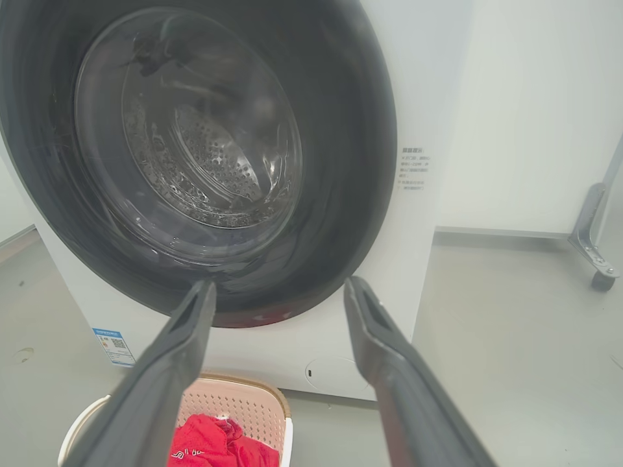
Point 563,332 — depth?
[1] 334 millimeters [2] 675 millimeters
[2]
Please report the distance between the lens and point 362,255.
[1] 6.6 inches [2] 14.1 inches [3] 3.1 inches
[2]
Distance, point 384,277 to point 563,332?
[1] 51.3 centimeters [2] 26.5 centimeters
[1]
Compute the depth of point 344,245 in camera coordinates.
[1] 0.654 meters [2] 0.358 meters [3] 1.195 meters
[2]
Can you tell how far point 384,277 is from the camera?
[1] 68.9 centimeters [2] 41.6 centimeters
[2]
